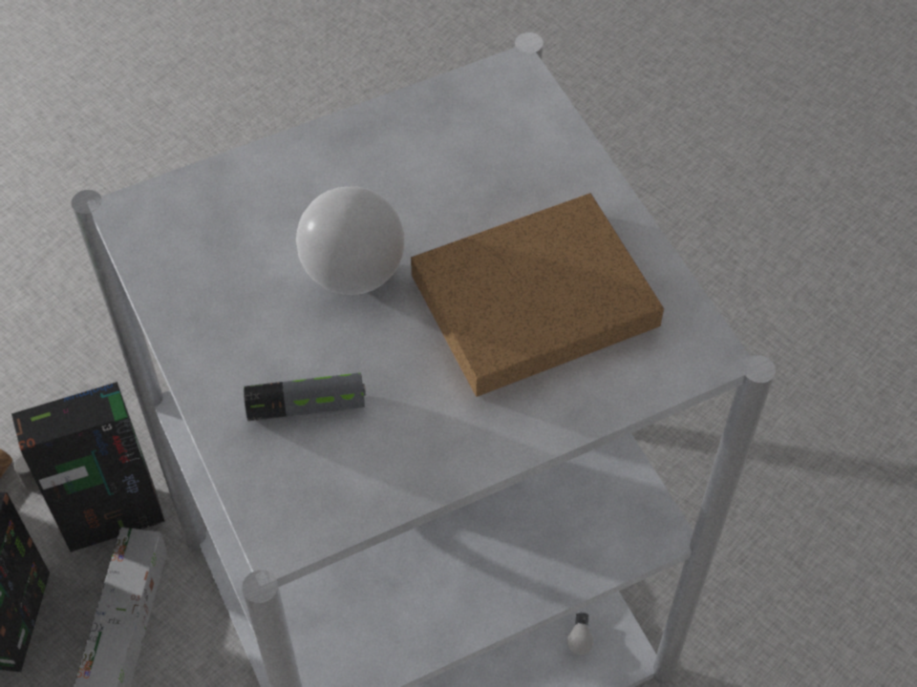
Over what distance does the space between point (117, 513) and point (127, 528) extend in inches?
0.66

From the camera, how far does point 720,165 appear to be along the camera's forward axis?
1669 millimetres

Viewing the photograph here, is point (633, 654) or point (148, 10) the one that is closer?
point (633, 654)

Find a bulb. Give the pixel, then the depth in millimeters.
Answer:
(581,634), 1333 millimeters

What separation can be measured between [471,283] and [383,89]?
843 millimetres

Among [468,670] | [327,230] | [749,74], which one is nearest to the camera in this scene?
[327,230]

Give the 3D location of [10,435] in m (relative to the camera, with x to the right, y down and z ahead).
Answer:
(-0.437, 0.090, 1.481)

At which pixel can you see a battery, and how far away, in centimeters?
[304, 396], 88.8 centimeters

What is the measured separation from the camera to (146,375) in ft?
3.798

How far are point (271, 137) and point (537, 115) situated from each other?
181mm

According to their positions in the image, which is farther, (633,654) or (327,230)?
(633,654)

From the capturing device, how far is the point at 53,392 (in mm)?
1508

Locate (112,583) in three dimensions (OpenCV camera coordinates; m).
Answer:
(-0.309, 0.214, 1.350)

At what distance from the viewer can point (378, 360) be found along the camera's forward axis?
925 millimetres

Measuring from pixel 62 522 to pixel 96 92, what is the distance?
0.579 metres

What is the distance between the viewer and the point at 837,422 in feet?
4.890

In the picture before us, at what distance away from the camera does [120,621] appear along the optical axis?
133.1 centimetres

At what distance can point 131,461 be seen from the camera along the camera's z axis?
1322 mm

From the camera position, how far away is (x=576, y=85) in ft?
5.686
